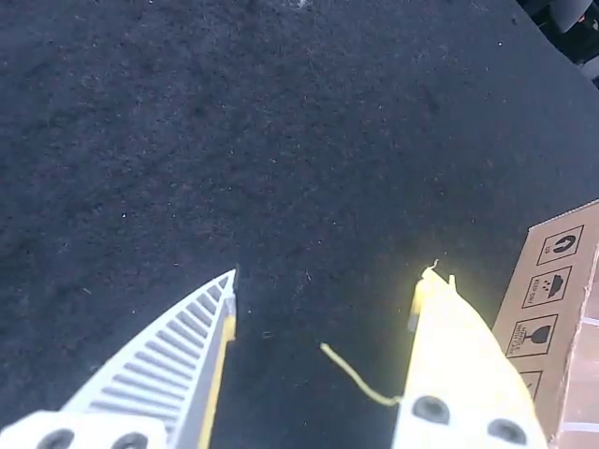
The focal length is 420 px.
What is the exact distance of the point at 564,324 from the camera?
191 millimetres

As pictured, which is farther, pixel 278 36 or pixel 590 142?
pixel 590 142

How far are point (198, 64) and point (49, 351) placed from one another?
141mm

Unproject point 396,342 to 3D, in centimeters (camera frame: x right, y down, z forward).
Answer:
(5.0, 5.7, 19.8)

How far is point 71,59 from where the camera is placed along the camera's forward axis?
0.599ft

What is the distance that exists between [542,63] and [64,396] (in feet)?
1.259

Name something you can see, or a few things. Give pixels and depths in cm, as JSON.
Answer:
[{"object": "box", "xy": [554, 303], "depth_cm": 20.6}]

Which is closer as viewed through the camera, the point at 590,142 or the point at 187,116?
the point at 187,116

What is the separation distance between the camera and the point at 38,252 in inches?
6.00

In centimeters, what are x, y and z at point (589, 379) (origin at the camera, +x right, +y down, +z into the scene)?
(16.4, 8.7, 23.2)

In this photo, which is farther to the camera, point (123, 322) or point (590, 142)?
point (590, 142)

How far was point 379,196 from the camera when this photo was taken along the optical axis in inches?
8.78

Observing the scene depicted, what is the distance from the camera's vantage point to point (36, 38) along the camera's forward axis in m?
0.180

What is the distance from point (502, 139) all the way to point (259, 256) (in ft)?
0.641

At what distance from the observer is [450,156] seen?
0.257 m

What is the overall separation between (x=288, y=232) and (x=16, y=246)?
10.5cm

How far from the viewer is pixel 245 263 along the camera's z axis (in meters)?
0.181

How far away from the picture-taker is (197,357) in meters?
0.099
